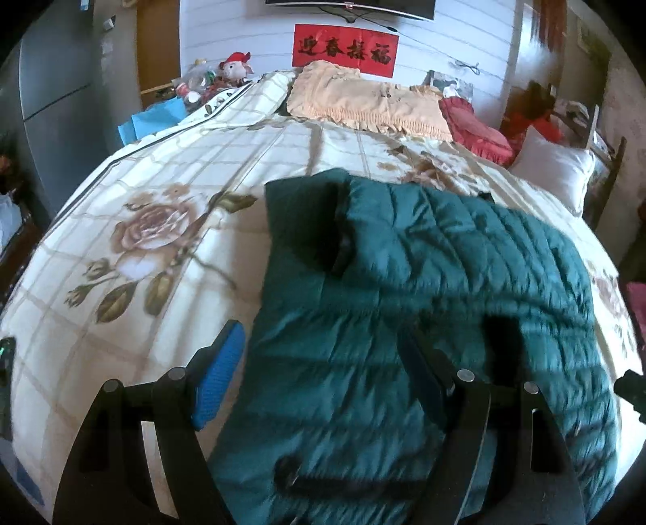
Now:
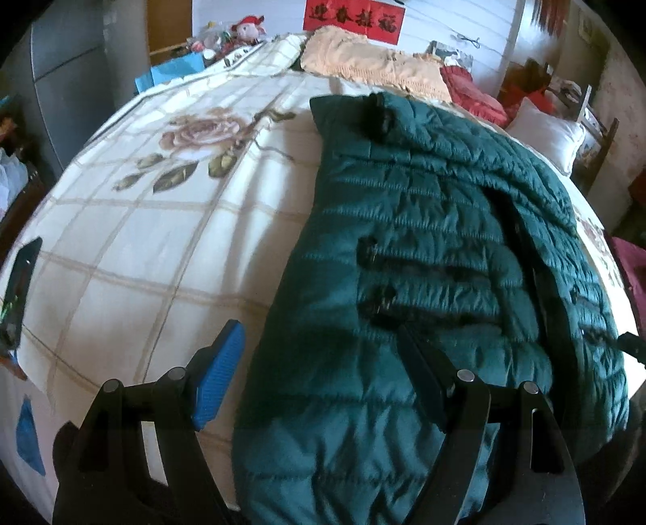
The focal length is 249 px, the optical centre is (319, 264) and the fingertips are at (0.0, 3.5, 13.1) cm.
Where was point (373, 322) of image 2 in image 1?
out of view
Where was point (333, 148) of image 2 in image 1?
[273, 289]
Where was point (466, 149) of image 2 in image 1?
[464, 280]
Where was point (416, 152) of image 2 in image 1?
[387, 291]
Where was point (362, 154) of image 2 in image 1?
[309, 300]
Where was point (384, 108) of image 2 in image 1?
[345, 223]
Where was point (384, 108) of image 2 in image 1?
[344, 222]
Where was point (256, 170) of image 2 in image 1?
[190, 307]
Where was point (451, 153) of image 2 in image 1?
[439, 294]
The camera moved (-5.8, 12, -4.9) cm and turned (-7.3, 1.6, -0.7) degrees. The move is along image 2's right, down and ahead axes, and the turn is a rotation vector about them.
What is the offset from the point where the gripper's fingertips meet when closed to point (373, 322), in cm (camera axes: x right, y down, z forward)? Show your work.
Same point in image 1: out of view, so can't triangulate
Depth: about 14.1 cm
Right of the camera = (x - centre x) * depth / focal length = (373 - 319) * 14.1 / 249 = 3.1 cm
Down from the camera = (y - centre y) * depth / focal length = (322 - 264) * 14.1 / 249 = 3.3 cm
From the fingertips = (right, down, depth) - fingertips = (3.1, 3.3, 14.1) - (0.0, 3.5, 13.1) = (3.1, -0.2, 1.0) cm
Between the fingers? maybe
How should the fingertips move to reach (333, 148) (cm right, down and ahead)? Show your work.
Same point in image 1: (273, 289)
Lens distortion: too large to triangulate
Depth: about 25.1 cm
Right of the camera: about 1.5 cm
Down from the camera: about -12.7 cm
From the fingertips = (right, down, depth) - fingertips = (1.5, -12.7, 25.1) - (0.0, 3.5, 13.1) = (1.5, -16.2, 12.0) cm
Between the fingers? no
